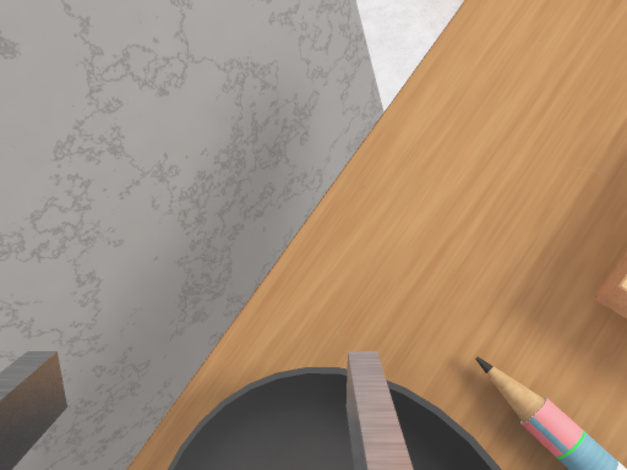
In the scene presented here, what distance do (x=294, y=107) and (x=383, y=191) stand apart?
50.4 centimetres

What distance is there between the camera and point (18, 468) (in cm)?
64.3

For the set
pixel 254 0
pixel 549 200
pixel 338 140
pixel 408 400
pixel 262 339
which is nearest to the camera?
pixel 408 400

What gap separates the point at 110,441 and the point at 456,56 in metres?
0.925

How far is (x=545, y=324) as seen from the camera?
0.691 feet

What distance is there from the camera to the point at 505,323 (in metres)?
0.217

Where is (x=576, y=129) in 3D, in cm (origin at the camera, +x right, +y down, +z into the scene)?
(16.0, -6.5, 23.8)

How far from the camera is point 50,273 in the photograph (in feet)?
1.672

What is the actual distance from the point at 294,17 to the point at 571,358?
23.43 inches

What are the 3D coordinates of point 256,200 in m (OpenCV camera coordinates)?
(-0.113, -0.069, 0.773)

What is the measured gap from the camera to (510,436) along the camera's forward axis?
0.200 m

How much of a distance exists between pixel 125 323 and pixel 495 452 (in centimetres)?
62.3

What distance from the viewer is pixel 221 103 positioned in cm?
58.3

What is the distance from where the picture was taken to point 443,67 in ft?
0.921

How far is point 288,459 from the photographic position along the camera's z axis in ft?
0.731

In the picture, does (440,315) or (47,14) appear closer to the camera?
(440,315)

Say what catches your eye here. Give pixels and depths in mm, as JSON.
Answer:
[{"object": "marker", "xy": [551, 425], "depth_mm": 181}]

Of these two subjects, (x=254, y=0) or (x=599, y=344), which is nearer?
(x=599, y=344)
